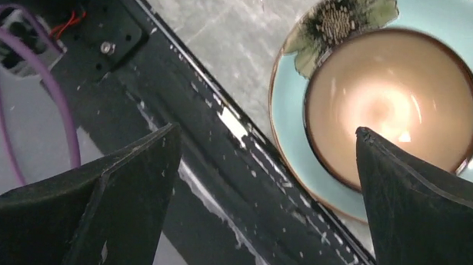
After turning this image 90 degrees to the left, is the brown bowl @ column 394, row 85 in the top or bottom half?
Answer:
top
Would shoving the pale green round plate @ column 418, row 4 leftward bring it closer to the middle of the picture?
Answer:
yes
